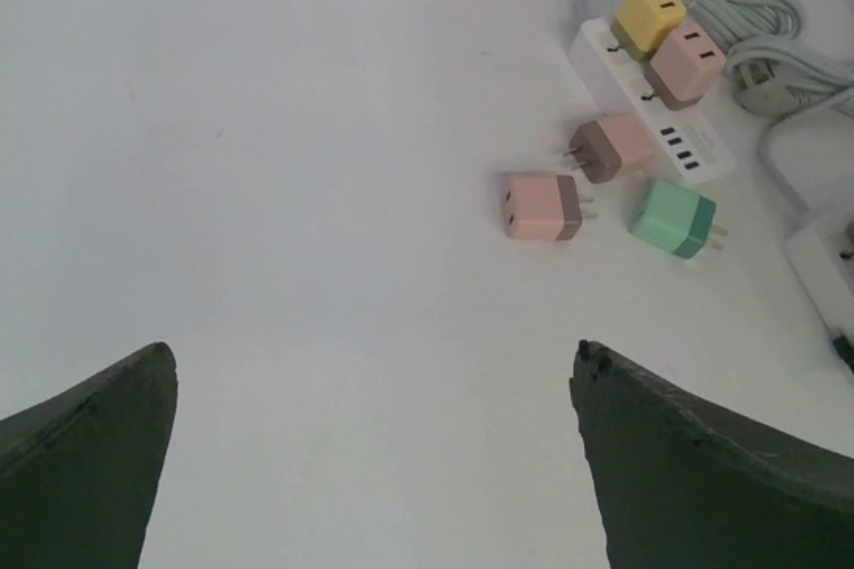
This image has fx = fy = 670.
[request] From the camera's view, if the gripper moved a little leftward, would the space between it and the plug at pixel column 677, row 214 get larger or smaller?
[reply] larger
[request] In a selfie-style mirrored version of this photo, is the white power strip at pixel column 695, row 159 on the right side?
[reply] no
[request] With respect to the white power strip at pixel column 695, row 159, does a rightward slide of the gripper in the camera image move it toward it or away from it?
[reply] toward it
